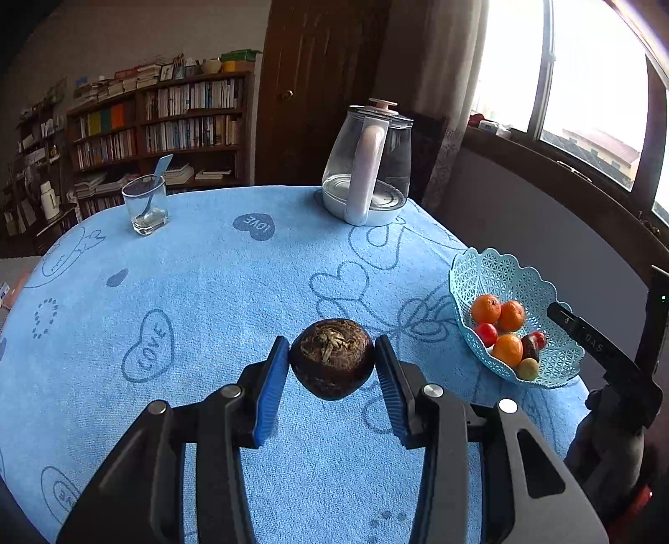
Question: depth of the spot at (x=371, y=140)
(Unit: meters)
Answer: 0.289 m

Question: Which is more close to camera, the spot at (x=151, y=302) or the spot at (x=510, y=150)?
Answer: the spot at (x=151, y=302)

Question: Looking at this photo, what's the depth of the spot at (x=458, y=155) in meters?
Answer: 1.003 m

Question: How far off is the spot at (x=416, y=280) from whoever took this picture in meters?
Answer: 0.321 m

